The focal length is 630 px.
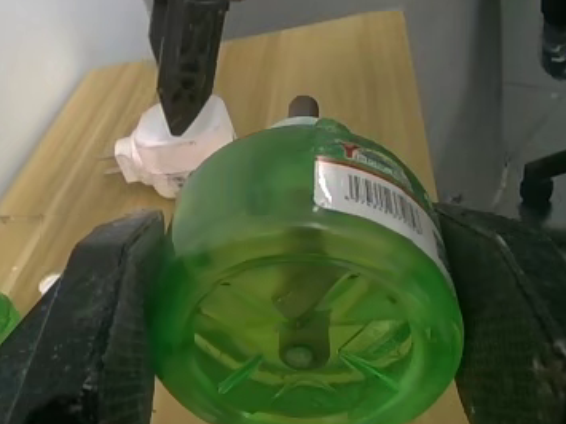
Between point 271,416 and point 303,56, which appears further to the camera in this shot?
point 303,56

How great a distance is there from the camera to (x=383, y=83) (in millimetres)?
414

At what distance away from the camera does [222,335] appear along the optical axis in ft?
0.294

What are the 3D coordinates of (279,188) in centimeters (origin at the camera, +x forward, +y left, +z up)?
(8.7, 0.1, 0.3)

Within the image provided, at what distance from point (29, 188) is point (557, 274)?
0.410m

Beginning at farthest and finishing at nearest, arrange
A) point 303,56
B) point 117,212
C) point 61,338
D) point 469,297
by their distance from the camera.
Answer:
point 303,56 > point 117,212 > point 469,297 > point 61,338

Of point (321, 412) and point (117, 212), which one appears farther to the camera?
point (117, 212)

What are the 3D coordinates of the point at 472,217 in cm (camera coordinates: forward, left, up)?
(9.3, -2.7, -0.1)

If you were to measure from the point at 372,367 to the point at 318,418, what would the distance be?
0.52 inches

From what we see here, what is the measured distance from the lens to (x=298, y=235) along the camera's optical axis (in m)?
0.080

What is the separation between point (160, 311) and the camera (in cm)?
8.7

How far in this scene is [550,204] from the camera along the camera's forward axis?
103.3 centimetres

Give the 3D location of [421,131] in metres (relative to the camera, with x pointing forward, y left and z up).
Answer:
(0.364, -0.079, 0.047)

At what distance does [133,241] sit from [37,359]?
0.026m

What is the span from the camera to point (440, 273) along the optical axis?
0.084 metres

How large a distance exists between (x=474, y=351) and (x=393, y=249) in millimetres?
20

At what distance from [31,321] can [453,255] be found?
0.059 meters

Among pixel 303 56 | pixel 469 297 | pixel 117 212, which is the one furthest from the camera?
pixel 303 56

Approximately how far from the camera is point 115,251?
0.084m

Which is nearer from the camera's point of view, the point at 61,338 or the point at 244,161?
the point at 61,338

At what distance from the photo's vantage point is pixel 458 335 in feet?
0.284

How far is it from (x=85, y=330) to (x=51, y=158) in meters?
0.417

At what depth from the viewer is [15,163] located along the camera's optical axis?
454 mm
